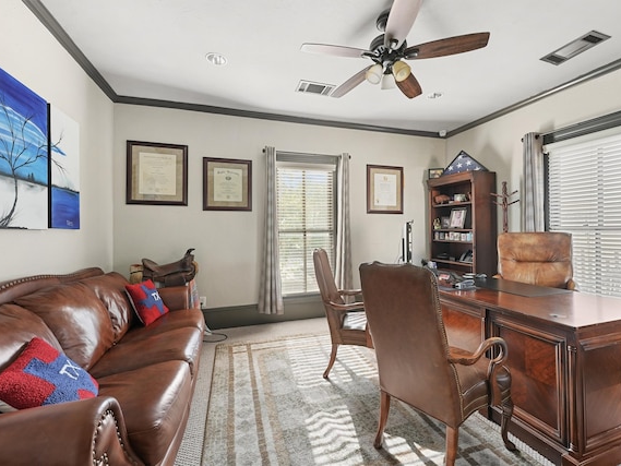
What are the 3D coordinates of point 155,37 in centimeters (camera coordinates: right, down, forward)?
(-125, -158, 250)

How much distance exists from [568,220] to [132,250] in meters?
4.99

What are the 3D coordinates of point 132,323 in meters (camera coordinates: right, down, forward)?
(-1.47, 0.75, 2.57)

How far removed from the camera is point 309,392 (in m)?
2.36

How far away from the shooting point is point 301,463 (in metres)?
1.63

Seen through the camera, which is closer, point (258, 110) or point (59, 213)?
point (59, 213)

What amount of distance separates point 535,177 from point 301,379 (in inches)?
132

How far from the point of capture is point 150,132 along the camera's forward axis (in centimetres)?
371

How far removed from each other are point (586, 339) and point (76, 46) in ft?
13.3

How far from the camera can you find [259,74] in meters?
3.11

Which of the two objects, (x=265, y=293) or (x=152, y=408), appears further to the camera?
(x=265, y=293)

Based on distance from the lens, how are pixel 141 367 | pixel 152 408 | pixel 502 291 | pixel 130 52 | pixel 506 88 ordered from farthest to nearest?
pixel 506 88
pixel 130 52
pixel 502 291
pixel 141 367
pixel 152 408

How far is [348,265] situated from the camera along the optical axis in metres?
4.29

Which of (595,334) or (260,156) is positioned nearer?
(595,334)

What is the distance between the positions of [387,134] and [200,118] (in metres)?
2.71

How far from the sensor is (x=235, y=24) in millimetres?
2325

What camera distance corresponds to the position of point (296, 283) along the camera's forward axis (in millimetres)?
4336

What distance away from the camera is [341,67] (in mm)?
2963

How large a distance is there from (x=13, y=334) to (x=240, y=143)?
10.4ft

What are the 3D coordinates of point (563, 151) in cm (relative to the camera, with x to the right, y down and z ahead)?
(282, -91, 330)

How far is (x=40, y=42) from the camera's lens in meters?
2.17

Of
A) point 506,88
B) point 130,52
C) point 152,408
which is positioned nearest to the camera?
point 152,408

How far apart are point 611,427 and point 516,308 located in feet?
2.25
